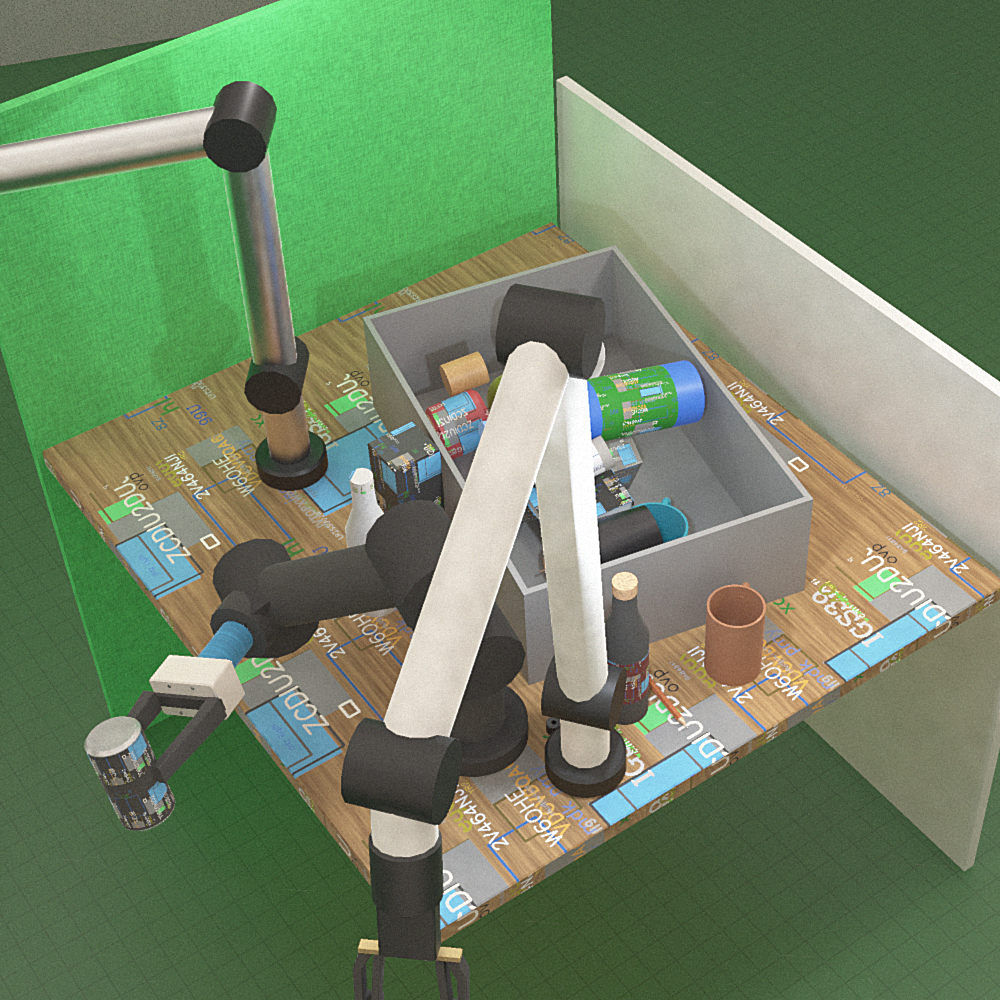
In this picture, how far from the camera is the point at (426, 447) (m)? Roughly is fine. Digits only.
2.5
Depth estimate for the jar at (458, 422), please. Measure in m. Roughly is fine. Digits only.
2.6
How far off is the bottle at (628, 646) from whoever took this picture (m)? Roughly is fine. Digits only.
2.3
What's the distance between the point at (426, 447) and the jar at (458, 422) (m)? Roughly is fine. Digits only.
0.2
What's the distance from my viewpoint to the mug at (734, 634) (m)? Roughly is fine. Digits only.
2.3
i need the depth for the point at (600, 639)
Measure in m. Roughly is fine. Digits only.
2.1
